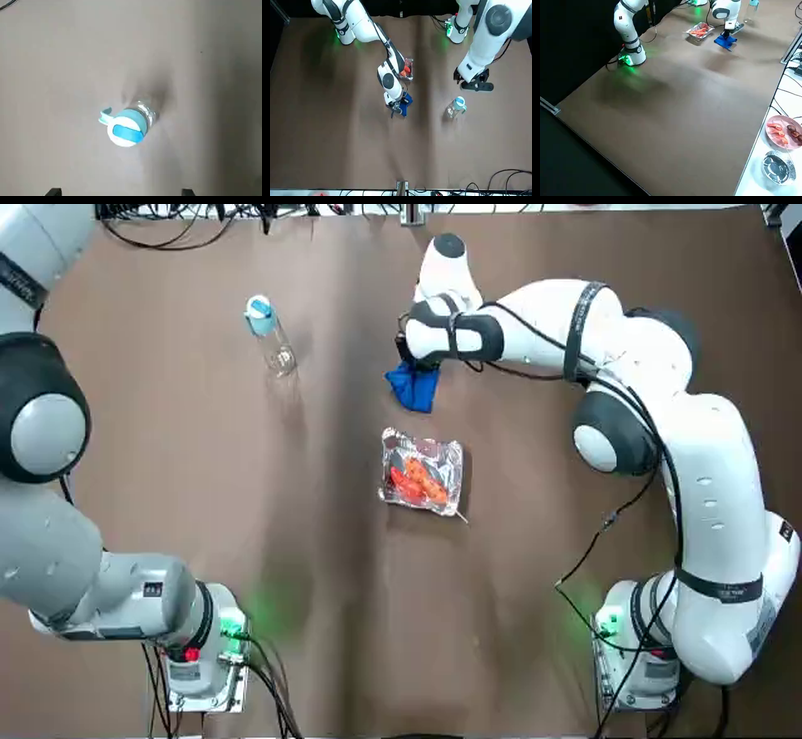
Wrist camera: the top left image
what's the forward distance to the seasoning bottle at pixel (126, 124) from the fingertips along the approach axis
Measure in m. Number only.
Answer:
0.201
